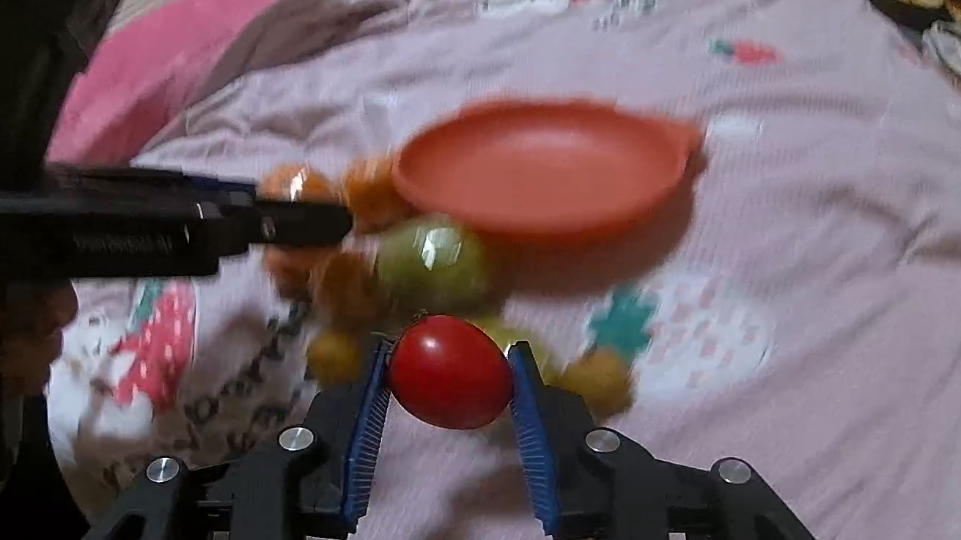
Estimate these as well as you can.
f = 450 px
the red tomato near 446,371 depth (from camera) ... 4.1 inches
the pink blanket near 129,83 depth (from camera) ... 16.3 inches
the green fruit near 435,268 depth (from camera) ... 7.1 inches
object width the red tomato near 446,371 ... 1.2 inches
